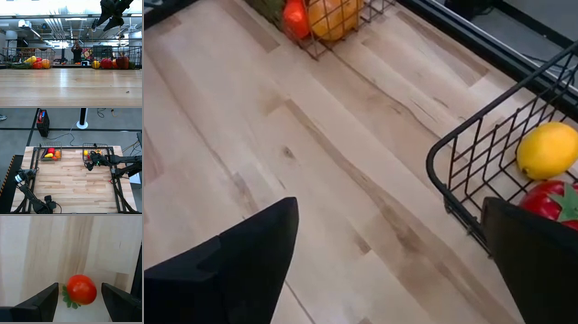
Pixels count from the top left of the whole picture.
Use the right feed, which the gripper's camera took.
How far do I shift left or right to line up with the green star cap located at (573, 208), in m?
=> right: 0.154 m
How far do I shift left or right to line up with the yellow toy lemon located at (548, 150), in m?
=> right: 0.160 m
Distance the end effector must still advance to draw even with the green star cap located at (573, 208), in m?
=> around 0.115 m
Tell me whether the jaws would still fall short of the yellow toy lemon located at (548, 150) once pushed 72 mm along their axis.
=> yes
